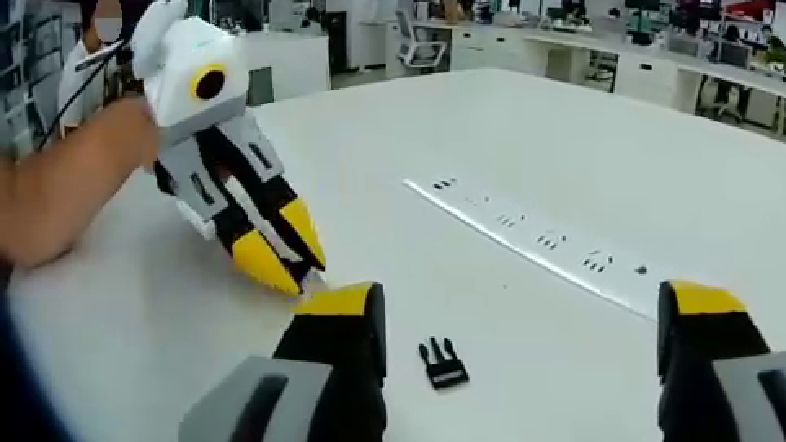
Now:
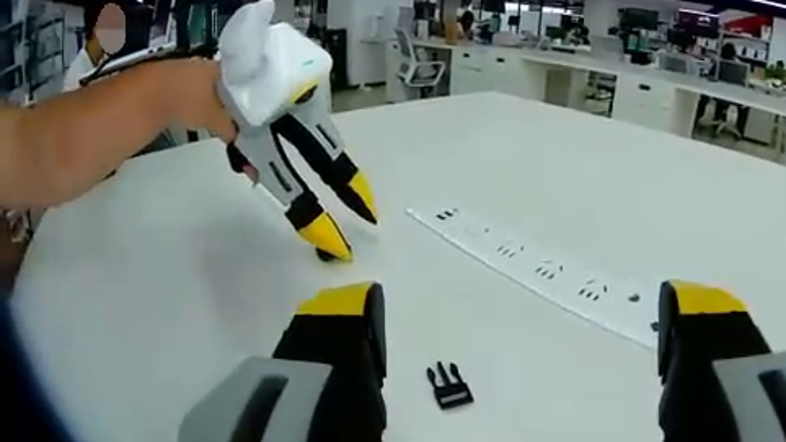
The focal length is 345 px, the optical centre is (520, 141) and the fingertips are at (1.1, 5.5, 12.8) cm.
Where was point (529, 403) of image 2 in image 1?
[528, 382]
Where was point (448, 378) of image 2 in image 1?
[441, 354]
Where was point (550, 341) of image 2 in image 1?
[551, 315]
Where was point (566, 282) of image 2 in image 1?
[569, 253]
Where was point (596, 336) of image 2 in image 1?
[598, 309]
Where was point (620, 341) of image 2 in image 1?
[624, 314]
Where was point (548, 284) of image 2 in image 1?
[550, 254]
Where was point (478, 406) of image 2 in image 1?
[474, 385]
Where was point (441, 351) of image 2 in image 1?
[434, 326]
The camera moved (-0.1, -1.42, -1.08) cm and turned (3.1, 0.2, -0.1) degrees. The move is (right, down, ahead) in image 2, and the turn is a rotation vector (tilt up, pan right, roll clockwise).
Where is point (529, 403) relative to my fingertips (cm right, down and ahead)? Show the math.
Match in image 1: (528, 382)
Lens distortion: too large to triangulate
Depth ≈ 16.2 cm
Right of the camera ≈ 0.5 cm
Down from the camera ≈ 15.7 cm
From the fingertips = (right, down, depth) - fingertips = (0.5, 15.7, 16.2) - (1.1, 5.5, 12.8) = (-0.6, 10.2, 3.4) cm
Between the fingers? no
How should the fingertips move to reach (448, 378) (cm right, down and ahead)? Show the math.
Match in image 1: (441, 354)
Lens distortion: too large to triangulate
Depth ≈ 16.9 cm
Right of the camera ≈ -4.4 cm
Down from the camera ≈ 14.3 cm
From the fingertips = (right, down, depth) - fingertips = (-4.4, 14.3, 16.9) - (1.1, 5.5, 12.8) = (-5.5, 8.8, 4.1) cm
Between the fingers? no
